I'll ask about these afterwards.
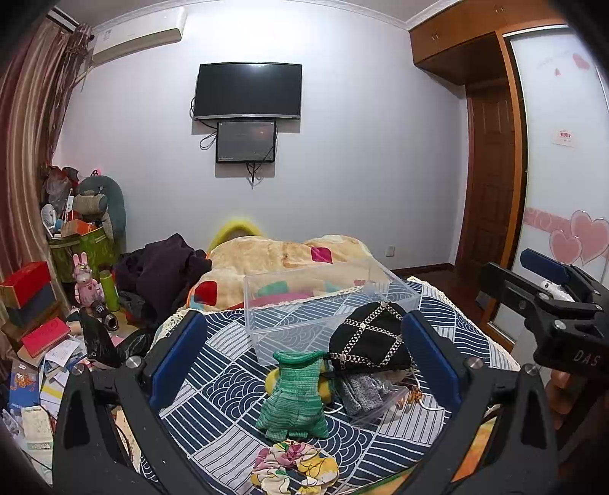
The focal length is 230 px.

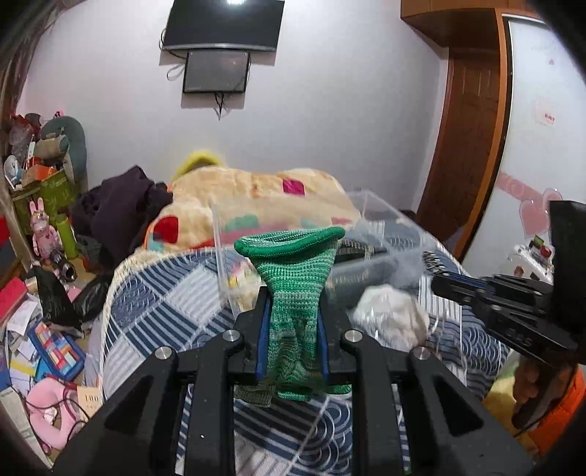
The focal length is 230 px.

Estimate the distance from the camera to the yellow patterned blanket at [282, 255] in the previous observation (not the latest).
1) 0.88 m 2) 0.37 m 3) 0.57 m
1
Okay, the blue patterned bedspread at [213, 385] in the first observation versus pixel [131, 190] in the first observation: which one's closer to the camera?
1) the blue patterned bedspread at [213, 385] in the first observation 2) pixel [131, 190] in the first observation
1
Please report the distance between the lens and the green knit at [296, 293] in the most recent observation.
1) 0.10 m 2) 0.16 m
1
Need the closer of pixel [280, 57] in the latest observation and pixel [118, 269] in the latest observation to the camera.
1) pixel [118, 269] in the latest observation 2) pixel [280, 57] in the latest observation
1
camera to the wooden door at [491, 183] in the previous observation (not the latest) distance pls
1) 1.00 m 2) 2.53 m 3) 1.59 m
3
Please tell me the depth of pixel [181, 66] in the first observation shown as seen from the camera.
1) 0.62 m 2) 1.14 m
2
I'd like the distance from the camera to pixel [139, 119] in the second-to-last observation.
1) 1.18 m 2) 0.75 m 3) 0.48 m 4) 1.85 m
1
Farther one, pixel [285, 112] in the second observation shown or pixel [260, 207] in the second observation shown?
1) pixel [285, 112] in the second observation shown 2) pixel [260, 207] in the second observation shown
1
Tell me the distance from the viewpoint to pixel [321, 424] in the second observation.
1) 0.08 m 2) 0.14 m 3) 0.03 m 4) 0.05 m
2
